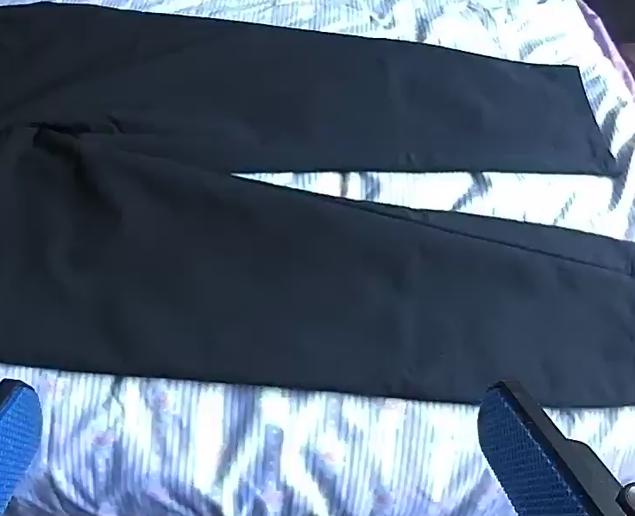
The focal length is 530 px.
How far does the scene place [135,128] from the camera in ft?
1.686

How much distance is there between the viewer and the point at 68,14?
1.952 feet

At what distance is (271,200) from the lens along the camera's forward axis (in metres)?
0.501

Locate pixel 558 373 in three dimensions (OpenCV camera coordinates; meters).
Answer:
(0.238, 0.115, 0.478)

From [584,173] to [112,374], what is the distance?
1.852ft

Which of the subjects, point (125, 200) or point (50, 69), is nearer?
point (125, 200)

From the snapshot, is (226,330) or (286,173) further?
(286,173)

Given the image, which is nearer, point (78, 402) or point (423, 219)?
point (78, 402)

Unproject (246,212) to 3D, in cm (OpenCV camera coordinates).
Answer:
(-6.6, -4.2, 49.3)

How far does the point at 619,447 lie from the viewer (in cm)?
46.4

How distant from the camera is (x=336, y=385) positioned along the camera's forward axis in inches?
17.83

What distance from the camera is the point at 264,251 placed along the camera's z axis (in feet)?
1.596

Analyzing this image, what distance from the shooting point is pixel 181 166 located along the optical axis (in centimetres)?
49.7

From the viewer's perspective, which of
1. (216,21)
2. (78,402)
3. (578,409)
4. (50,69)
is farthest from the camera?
(216,21)

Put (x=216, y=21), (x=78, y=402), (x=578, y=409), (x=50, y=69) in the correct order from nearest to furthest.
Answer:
(x=78, y=402), (x=578, y=409), (x=50, y=69), (x=216, y=21)

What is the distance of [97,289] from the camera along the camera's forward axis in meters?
0.451

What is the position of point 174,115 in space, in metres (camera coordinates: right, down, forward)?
(-0.151, -0.152, 0.538)

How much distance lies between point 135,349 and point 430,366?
26.3 centimetres

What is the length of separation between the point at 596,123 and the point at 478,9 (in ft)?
0.829

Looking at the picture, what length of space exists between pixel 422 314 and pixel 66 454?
1.141 feet

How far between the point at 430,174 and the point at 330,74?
173mm

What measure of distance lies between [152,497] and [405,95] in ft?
1.681

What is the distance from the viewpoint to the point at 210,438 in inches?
16.94
